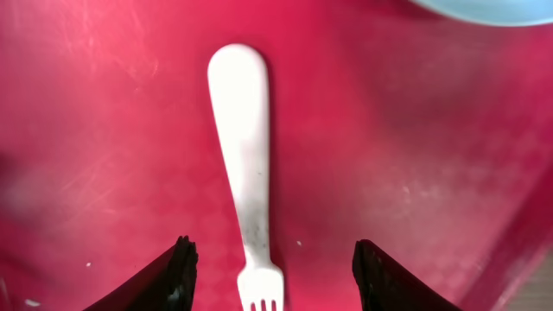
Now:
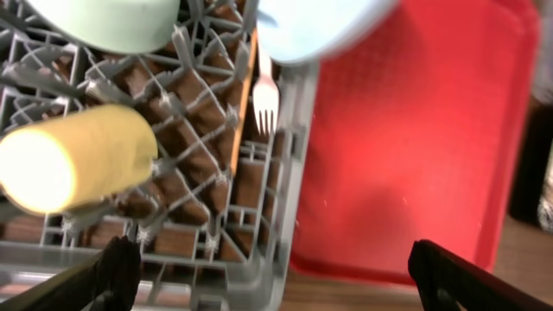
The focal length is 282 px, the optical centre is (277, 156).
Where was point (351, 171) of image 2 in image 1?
[125, 192]
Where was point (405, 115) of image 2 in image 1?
[276, 15]
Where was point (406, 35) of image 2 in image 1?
out of view
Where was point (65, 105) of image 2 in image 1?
out of view
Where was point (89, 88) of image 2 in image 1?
out of view
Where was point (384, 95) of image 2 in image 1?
out of view
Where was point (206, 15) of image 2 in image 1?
out of view
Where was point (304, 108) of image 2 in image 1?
out of view
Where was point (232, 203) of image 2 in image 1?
out of view
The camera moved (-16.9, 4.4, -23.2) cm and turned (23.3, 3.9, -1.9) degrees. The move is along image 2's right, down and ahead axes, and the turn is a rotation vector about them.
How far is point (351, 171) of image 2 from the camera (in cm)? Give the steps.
Same point in image 1: (125, 192)
Lens distortion: small
Corrected for the turn = (125, 192) rotated by (-23.3, -3.9, 1.9) degrees = (70, 321)
Disparity in x = 70 − 351 = -281 px
Pixels from centre = 70 − 277 = -207 px
Depth = (focal length × move right − pixels from centre × move ahead) / disparity = (282 × (-16.9) − (-207) × (-23.2)) / (-281) = (-4765.8 − 4802.4) / (-281) = -9568.2 / (-281) = 34.1 cm
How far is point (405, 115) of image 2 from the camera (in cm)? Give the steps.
Same point in image 1: (276, 15)
Lens distortion: small
Corrected for the turn = (276, 15) rotated by (-23.3, -3.9, 1.9) degrees = (260, 140)
Disparity in x = 260 − 405 = -145 px
Pixels from centre = 260 − 277 = -17 px
Depth = (focal length × move right − pixels from centre × move ahead) / disparity = (282 × (-16.9) − (-17) × (-23.2)) / (-145) = (-4765.8 − 394.4) / (-145) = -5160.2 / (-145) = 35.6 cm
